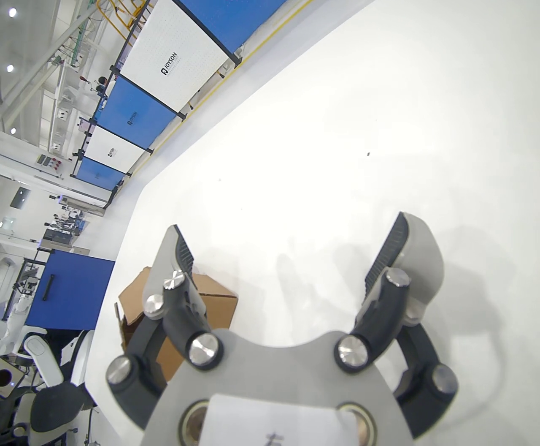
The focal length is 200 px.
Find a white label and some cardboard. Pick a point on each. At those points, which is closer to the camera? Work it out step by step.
White label: pixel (238, 422), depth ~ 4.5 cm
Cardboard: pixel (220, 301), depth ~ 20.3 cm
Depths: 4.5 < 20.3
Answer: white label
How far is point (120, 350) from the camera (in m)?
0.370
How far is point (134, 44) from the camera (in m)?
2.566
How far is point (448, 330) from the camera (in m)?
0.113
